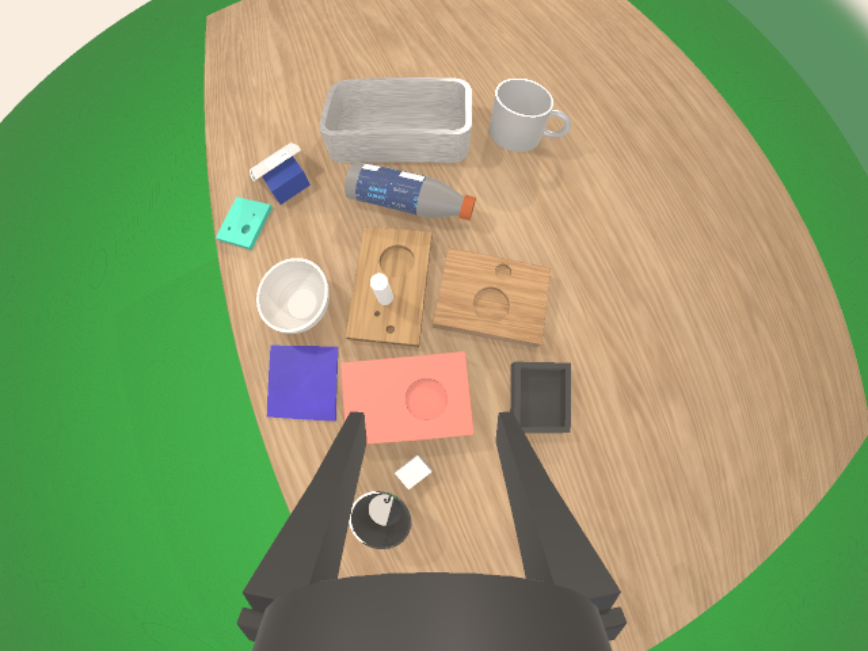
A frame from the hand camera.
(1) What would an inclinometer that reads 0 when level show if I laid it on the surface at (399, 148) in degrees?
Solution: 90
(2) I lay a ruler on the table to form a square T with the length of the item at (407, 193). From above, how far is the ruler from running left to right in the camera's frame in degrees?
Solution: 73
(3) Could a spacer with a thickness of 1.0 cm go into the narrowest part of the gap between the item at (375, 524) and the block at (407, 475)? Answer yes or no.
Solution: yes
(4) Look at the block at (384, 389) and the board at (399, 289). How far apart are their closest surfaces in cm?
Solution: 1.5
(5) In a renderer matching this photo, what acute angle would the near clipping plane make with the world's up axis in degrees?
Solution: 77
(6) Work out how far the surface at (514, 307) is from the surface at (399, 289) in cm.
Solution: 13.3
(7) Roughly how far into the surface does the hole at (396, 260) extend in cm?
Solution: 0.9
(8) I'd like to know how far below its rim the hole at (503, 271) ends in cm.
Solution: 0.6
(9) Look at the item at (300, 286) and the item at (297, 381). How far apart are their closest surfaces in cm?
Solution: 2.0
